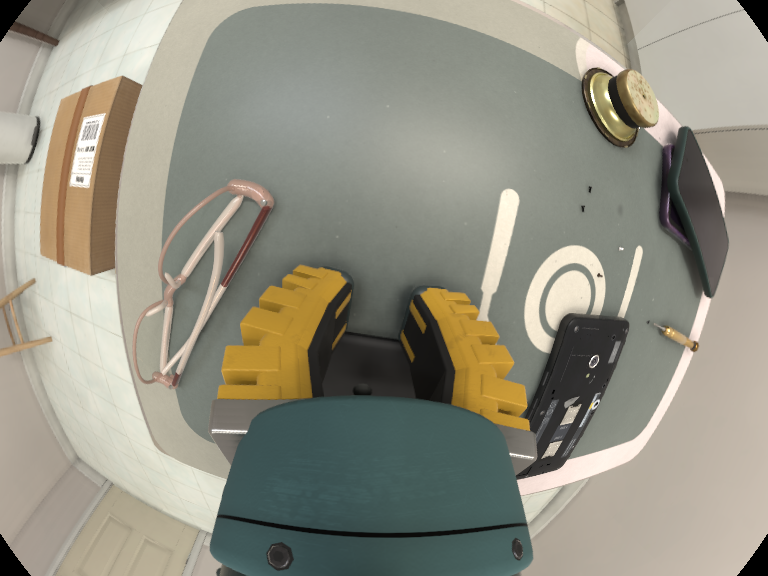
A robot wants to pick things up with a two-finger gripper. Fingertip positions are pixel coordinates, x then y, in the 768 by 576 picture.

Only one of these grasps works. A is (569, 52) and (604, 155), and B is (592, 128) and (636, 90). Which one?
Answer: B

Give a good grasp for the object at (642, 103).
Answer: [[605, 61], [635, 155]]

